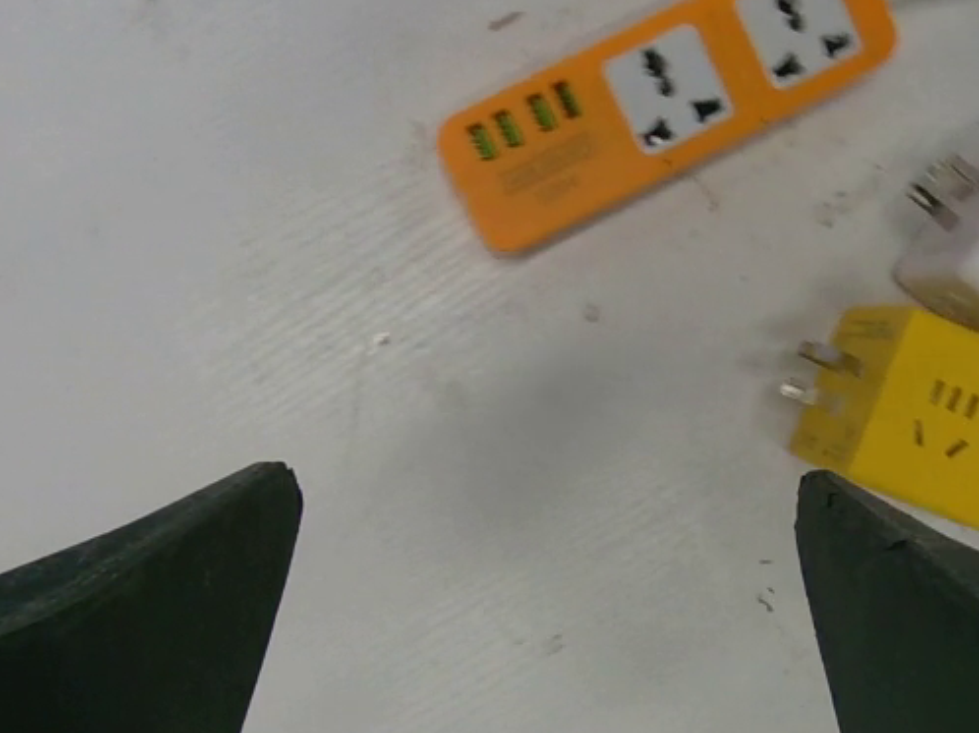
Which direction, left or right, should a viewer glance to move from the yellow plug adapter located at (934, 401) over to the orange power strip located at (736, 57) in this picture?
left

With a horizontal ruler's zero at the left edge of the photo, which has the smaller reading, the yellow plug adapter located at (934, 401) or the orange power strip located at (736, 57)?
the orange power strip

